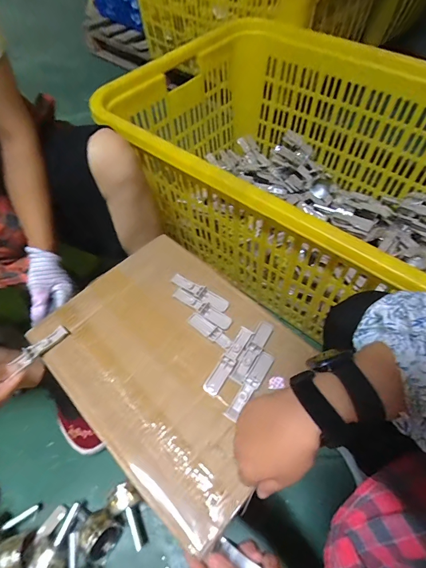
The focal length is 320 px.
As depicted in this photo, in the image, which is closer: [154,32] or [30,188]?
[30,188]

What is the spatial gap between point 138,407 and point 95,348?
108mm

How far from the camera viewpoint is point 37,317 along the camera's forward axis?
0.53 m

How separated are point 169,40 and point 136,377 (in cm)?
135.0

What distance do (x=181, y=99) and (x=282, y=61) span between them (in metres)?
0.33

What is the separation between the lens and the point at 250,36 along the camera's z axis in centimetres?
90.1

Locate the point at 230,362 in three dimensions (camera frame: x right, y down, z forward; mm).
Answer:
(24, 105, 434)

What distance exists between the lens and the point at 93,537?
1.756 feet

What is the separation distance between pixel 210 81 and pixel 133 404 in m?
0.90

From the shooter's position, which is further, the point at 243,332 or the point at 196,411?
the point at 243,332

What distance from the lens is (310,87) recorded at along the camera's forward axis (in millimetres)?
903

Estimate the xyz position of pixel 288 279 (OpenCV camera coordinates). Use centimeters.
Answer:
(15.4, -1.0, 65.8)

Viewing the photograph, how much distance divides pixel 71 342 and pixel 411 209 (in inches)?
34.10

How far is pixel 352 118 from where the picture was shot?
0.87 meters

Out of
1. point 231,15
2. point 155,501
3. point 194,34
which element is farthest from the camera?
point 194,34

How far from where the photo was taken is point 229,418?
0.39m

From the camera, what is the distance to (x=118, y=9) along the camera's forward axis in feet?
5.26

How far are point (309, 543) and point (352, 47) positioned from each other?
1087 mm

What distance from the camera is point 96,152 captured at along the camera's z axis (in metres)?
0.52

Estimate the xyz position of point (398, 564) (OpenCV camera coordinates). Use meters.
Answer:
(0.208, 0.314, 0.361)

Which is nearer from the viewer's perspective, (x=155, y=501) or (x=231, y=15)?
(x=155, y=501)

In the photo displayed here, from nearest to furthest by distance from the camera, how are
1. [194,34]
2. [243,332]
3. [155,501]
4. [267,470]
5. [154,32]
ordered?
[267,470], [155,501], [243,332], [194,34], [154,32]

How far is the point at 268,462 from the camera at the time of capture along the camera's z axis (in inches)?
11.65
